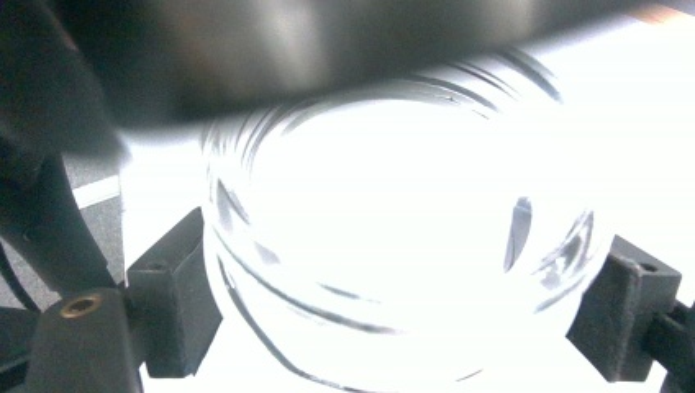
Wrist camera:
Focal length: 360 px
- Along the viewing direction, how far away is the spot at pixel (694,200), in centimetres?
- 21.6 centimetres
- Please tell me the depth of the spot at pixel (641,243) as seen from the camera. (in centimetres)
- 19.9 centimetres
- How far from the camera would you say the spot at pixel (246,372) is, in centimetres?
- 16.8 centimetres
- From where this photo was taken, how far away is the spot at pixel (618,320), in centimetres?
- 6.8 centimetres
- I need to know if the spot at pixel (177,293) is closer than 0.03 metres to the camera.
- no
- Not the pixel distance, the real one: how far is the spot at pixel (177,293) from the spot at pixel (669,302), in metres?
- 0.092 metres
